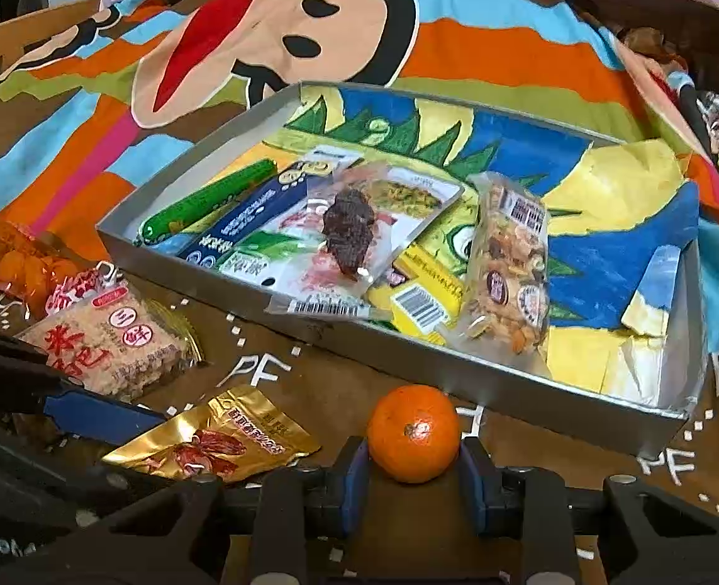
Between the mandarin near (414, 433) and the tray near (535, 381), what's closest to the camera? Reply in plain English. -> The mandarin is the nearer one.
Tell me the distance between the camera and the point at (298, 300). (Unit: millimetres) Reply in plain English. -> 201 millimetres.
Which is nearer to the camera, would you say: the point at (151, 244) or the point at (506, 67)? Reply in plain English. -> The point at (151, 244) is closer to the camera.
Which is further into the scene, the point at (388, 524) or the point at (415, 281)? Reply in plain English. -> My answer is the point at (415, 281).
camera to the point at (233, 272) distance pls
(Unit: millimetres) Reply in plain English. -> About 254 millimetres from the camera.
